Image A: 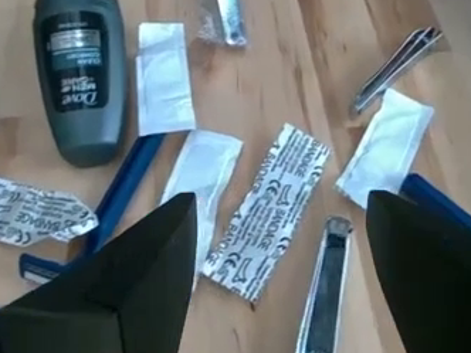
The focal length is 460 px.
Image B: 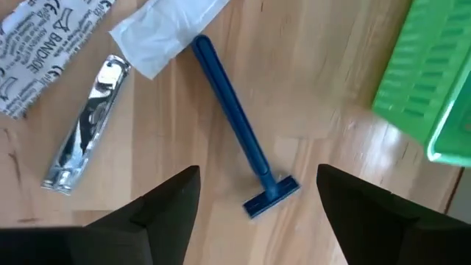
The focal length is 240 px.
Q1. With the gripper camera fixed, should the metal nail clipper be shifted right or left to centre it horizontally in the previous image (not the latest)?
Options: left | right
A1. left

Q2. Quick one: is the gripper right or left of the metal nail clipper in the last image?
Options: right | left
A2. right

